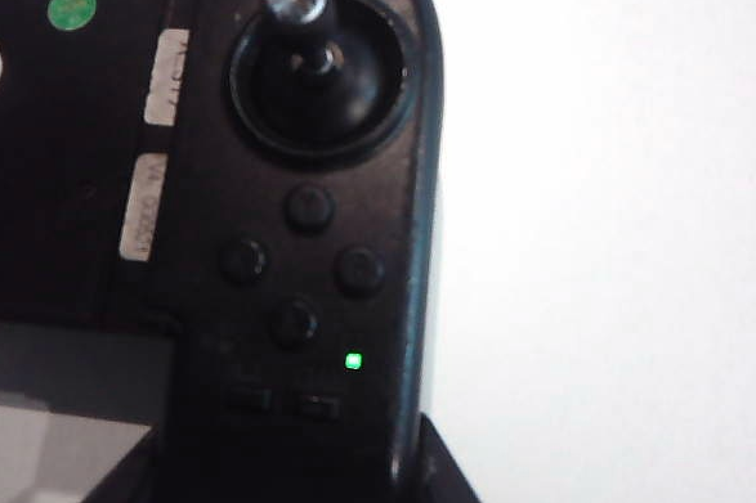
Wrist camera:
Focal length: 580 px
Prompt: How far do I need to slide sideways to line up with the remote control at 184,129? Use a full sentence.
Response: The off-center distance of the remote control at 184,129 from the gripper centerline is 2.1cm to the left.

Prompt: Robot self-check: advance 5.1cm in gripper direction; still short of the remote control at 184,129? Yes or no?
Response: No.

